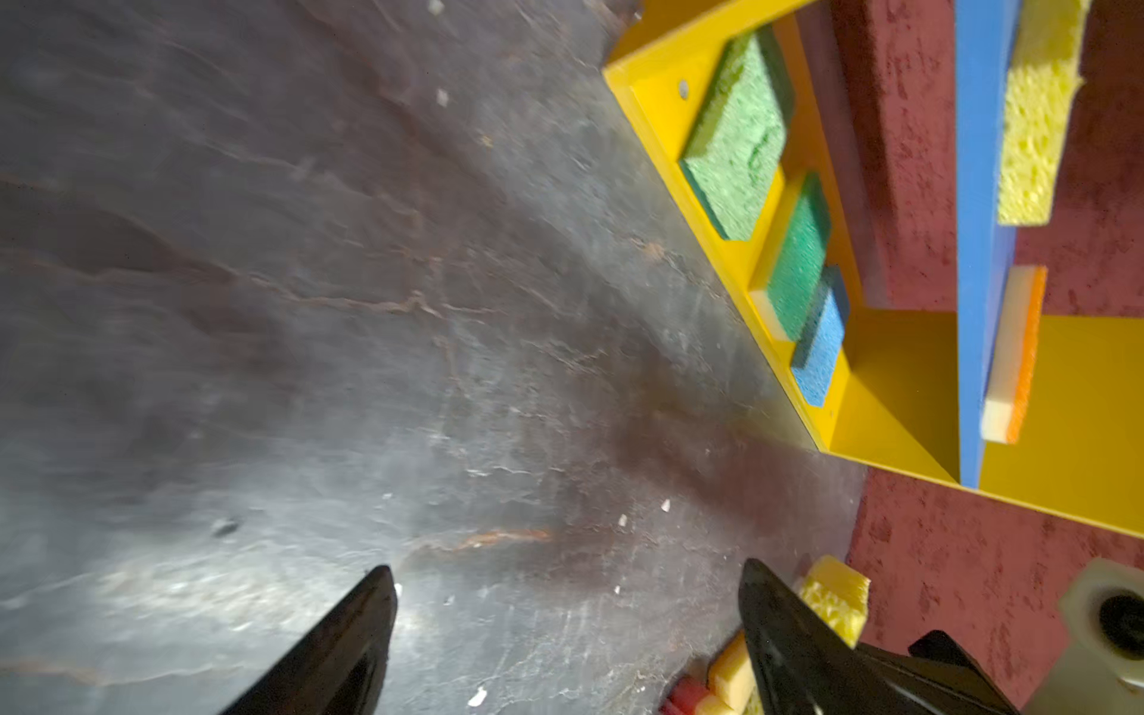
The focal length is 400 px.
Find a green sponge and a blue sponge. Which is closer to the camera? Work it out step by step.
Green sponge: pixel (736, 142), depth ≈ 24.1 cm
Blue sponge: pixel (816, 351), depth ≈ 39.4 cm
Compare the depths: 24.1 < 39.4
Answer: green sponge
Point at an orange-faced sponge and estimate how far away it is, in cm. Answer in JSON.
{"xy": [1019, 326], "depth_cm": 30.2}
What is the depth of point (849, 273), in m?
0.479
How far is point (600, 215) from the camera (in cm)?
21.7
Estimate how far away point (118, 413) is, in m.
0.106
